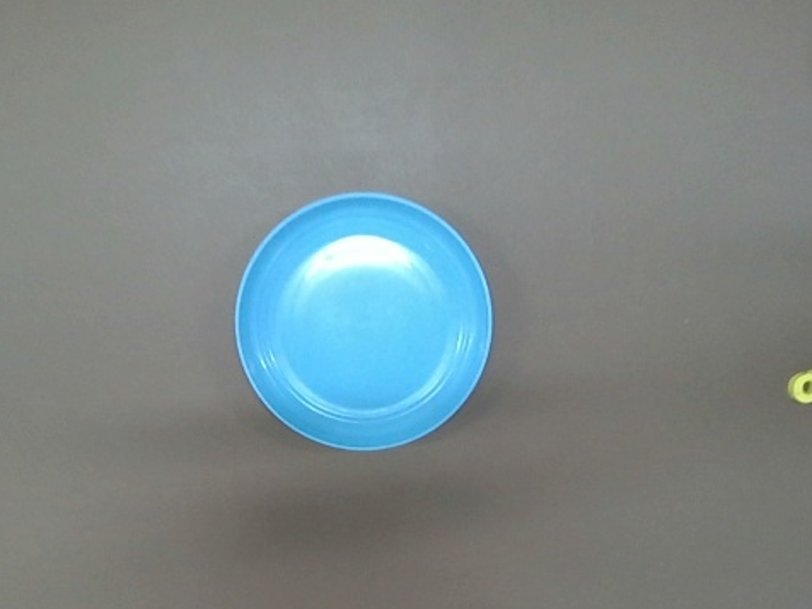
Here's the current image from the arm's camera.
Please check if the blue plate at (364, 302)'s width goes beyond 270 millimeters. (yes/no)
no
